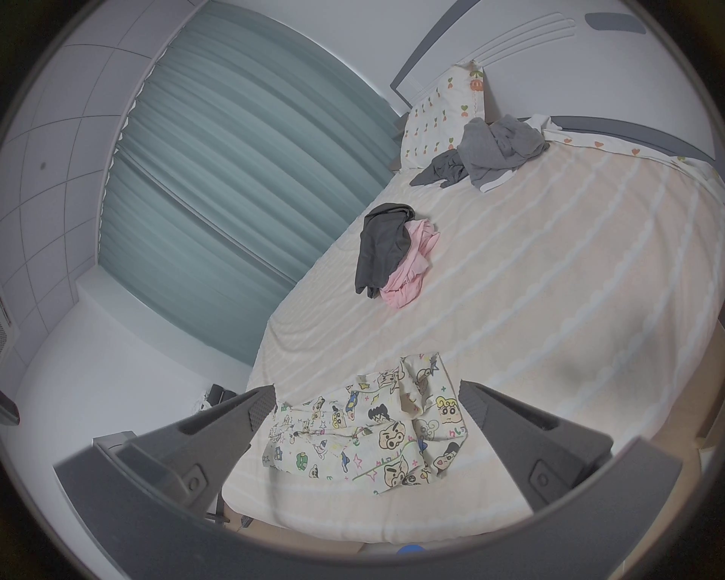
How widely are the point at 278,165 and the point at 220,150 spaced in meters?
0.519

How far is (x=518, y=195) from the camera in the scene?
342mm

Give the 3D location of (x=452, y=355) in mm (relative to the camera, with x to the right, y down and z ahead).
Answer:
(146, 106, 292)

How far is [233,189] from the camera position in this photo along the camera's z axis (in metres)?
1.314

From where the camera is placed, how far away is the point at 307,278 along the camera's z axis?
1.374 m

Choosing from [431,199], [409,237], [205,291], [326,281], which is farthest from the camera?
[205,291]

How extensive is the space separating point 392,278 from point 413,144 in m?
0.839

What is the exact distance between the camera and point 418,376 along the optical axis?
0.293 meters

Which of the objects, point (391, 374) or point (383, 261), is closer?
point (391, 374)

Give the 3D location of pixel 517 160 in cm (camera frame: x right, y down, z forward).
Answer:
(40.8, -34.3, 36.8)

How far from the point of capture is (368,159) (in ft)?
4.595

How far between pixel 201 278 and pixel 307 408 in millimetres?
1991

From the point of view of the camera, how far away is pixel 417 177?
78.8 cm

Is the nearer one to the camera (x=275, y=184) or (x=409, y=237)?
(x=409, y=237)

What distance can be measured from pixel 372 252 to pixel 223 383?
8.896 ft

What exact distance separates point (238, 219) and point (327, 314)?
136.3 centimetres

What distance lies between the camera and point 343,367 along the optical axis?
0.488m

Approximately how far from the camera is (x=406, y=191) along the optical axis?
829 millimetres

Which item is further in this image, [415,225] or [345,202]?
[345,202]

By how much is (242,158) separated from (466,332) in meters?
1.803

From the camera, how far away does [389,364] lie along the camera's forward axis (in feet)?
1.247

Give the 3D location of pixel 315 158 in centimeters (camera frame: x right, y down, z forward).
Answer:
(-35.9, -101.1, 129.7)

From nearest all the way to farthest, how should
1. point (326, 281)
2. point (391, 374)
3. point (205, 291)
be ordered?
point (391, 374) → point (326, 281) → point (205, 291)
